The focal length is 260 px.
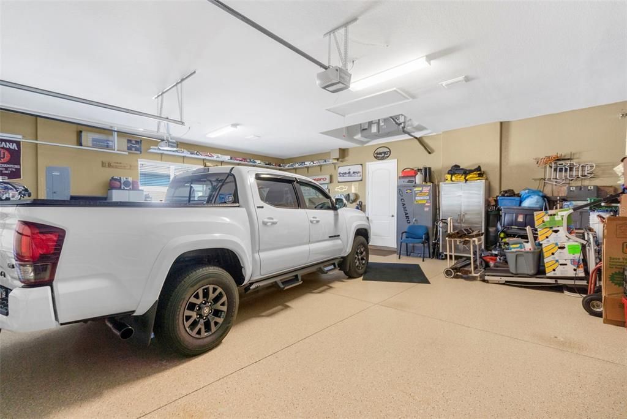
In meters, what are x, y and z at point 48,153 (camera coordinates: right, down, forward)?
(-5.47, -1.16, 5.46)

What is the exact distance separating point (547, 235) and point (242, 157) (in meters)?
8.21

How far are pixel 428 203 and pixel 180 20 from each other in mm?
6124

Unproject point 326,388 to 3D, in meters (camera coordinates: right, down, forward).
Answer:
(0.09, 1.22, 1.81)

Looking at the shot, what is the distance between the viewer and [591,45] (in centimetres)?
302

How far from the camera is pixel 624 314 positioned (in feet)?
8.90

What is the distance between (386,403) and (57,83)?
5.77 metres

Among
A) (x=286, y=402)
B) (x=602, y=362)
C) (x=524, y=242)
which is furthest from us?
(x=524, y=242)

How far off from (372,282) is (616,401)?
288 centimetres

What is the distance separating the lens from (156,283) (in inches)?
73.9

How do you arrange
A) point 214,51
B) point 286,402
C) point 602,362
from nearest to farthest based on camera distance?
point 286,402
point 602,362
point 214,51

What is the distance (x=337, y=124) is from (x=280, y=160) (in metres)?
4.74

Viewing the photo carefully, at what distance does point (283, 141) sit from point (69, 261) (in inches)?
263

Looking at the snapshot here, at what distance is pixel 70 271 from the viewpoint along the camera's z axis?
1.54 metres

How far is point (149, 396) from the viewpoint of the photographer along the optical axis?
1.73 m

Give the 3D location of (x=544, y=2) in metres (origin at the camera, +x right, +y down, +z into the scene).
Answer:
(2.12, -1.90, 2.43)

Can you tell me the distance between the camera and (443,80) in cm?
398

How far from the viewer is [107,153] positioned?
6.27 metres

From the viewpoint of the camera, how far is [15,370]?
198 centimetres

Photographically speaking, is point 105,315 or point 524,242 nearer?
point 105,315

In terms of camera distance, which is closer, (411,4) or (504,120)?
(411,4)

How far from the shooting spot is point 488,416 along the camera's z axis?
1.55 m

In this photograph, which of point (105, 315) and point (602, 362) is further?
point (602, 362)
